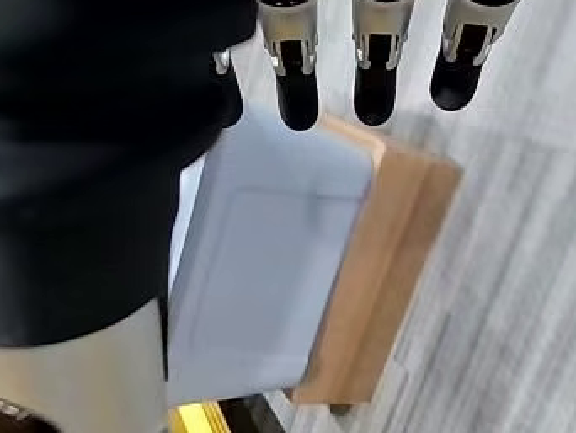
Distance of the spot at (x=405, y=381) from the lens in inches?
32.2
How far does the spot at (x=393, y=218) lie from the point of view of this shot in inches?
30.4
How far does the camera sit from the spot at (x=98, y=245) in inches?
2.6
